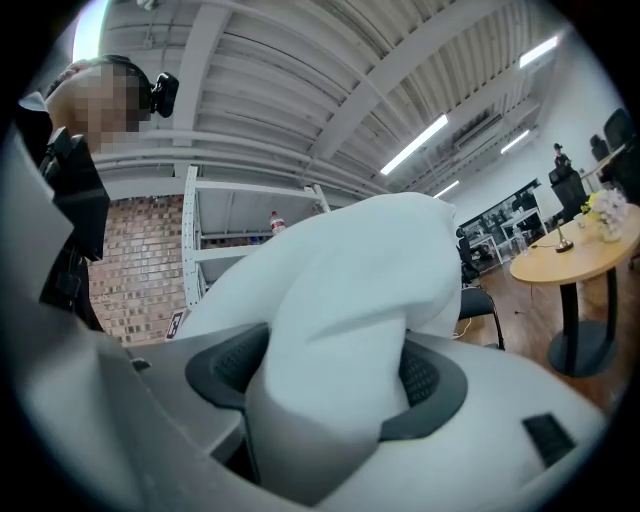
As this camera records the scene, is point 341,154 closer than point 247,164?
No

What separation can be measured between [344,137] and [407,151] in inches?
35.79

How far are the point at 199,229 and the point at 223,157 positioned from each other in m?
0.79

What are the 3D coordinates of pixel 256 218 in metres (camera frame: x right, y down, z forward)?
(-0.550, -0.288, 1.233)

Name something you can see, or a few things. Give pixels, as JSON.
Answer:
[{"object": "cushion", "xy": [344, 321]}]

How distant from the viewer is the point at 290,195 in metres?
1.06

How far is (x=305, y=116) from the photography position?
145.6 centimetres

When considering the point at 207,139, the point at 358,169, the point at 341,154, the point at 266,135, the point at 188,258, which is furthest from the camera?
the point at 358,169

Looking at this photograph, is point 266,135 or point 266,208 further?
point 266,135

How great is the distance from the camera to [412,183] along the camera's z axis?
373.0cm

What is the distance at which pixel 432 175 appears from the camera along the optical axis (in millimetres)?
3181

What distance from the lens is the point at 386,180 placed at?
9.383 ft

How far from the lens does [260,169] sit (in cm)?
154.6

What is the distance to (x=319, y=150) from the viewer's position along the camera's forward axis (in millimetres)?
1789

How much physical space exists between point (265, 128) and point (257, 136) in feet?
0.47

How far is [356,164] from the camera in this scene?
8.449 ft

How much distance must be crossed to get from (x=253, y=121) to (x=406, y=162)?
267.0 cm

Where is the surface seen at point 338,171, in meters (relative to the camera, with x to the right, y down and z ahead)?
(0.268, -1.165, 2.027)
